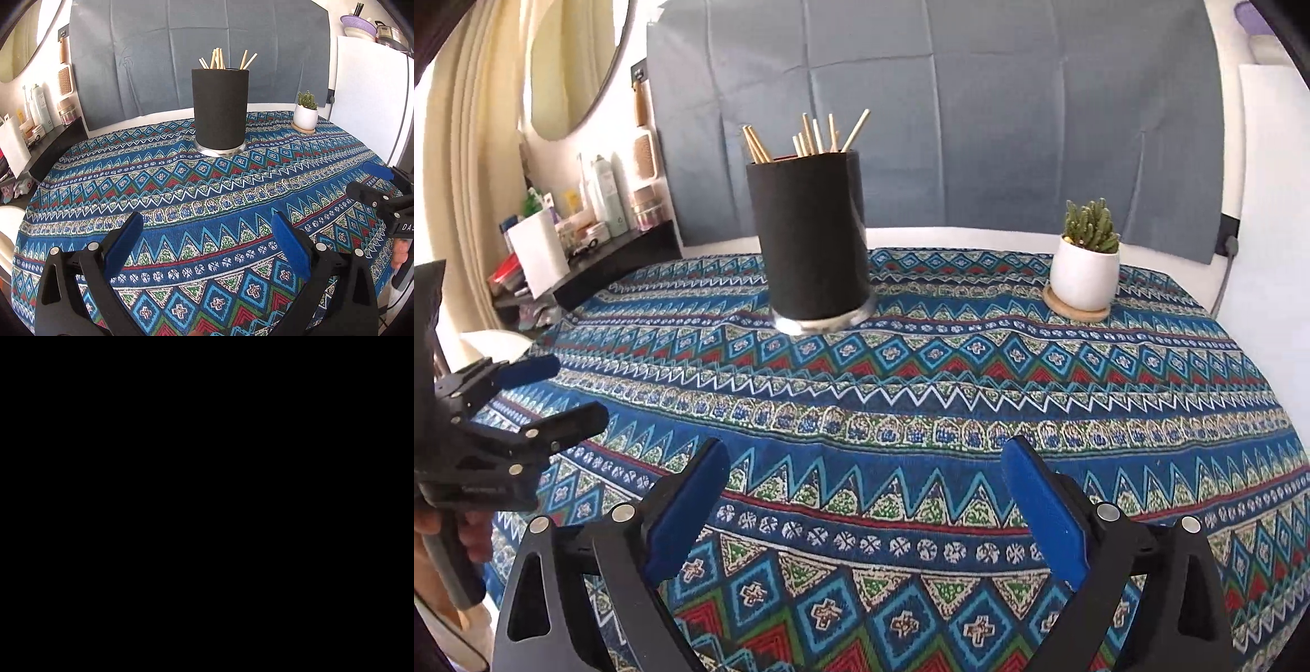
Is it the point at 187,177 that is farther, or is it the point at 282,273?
the point at 187,177

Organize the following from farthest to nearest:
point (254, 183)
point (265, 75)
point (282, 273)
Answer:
point (265, 75), point (254, 183), point (282, 273)

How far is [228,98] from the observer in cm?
25.0

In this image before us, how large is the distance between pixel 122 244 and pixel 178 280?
0.313 feet

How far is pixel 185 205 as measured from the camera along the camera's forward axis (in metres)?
0.21

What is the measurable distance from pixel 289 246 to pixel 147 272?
0.14 metres

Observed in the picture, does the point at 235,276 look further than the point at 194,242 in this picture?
No

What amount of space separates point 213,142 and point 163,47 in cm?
39.8

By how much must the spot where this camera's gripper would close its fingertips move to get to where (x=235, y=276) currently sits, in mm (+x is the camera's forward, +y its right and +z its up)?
(5, 31, -76)

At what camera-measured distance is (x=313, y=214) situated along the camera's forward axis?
0.18 m

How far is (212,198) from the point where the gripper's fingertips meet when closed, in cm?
9.1

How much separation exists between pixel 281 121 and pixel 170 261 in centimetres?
49.0

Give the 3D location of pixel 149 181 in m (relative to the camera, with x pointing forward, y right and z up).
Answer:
(0.257, -0.095, -0.021)

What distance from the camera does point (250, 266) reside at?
0.468 feet

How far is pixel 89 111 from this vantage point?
0.47 m

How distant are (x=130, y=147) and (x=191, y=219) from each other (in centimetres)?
26.6

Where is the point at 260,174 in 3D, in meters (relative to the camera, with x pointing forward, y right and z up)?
(0.263, 0.093, -0.011)

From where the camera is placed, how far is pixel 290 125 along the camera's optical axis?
44.2cm

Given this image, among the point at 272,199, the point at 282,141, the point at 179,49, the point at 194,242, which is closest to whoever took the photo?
the point at 194,242

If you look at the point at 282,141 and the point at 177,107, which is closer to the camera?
the point at 282,141

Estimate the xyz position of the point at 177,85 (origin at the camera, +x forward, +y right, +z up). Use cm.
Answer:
(50.2, -10.3, 29.4)

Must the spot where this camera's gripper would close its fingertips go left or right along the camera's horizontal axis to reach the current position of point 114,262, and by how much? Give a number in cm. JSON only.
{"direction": "left", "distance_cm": 4.8}

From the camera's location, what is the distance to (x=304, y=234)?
0.08 metres

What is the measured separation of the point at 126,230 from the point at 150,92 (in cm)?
53.3

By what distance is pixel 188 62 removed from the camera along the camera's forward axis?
0.46 meters

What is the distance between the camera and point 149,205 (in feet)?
0.71

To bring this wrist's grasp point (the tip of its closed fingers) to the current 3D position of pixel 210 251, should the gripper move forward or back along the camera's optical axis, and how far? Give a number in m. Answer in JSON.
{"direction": "forward", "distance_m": 0.031}
